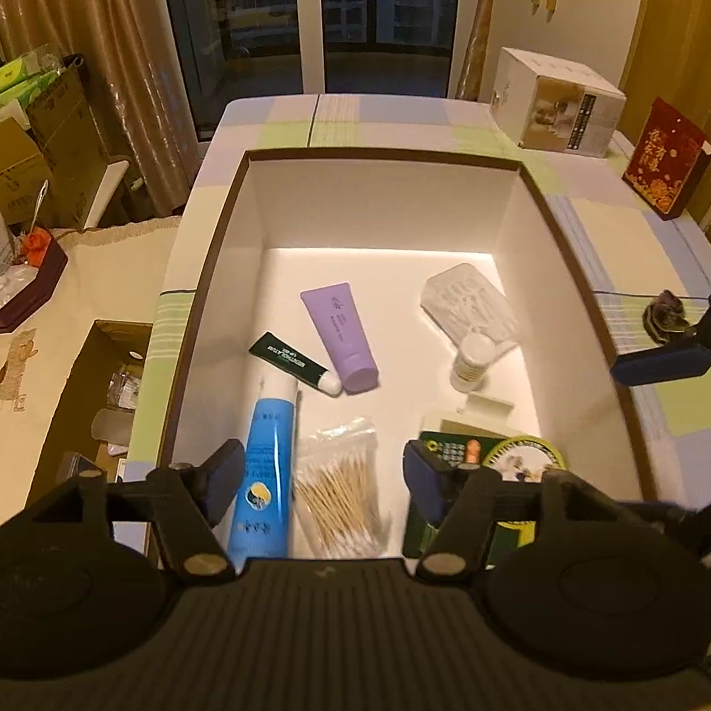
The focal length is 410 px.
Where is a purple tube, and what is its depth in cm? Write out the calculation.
Pixel: (330, 304)
Endpoints: (324, 344), (363, 331)
Apparent size = sqrt((363 - 324)^2 + (344 - 331)^2) = 41 px
Real size ≈ 2.9 cm
Distance = focal length * real size / apparent size = 410 * 2.9 / 41 = 29.0 cm
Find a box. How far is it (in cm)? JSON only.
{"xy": [548, 102], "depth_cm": 40.0}
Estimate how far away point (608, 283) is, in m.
0.35
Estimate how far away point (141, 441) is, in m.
0.26
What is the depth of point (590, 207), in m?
0.41
